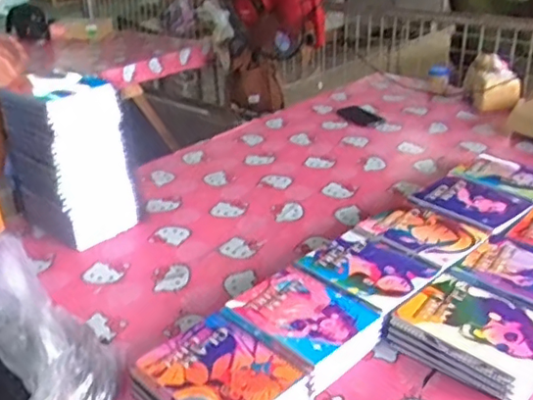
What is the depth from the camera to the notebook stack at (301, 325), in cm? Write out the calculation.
Opposite edges: (275, 398), (379, 333)
Actual span parallel to the image plane ≈ 19.0 cm
Span in the image = √((379 - 275)² + (398 - 333)²) = 123 px
Focal length ≈ 600 px
Depth = focal length · actual span / span in the image = 600 · 19.0 / 123 = 92.7 cm
